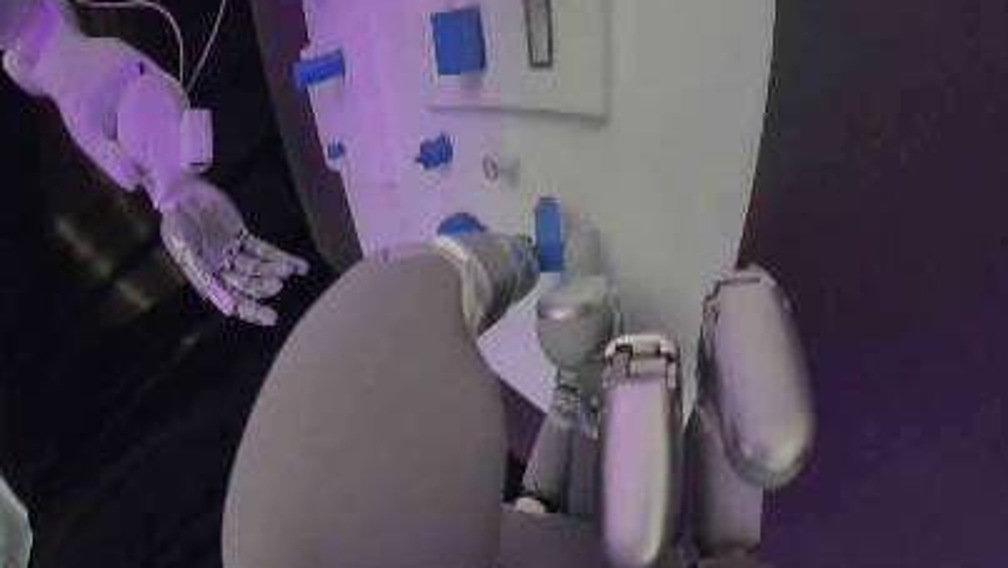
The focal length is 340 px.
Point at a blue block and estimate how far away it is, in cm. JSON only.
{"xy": [461, 31], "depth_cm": 12.3}
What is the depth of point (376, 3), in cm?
17.5
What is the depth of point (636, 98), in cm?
10.4
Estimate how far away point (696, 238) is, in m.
0.111
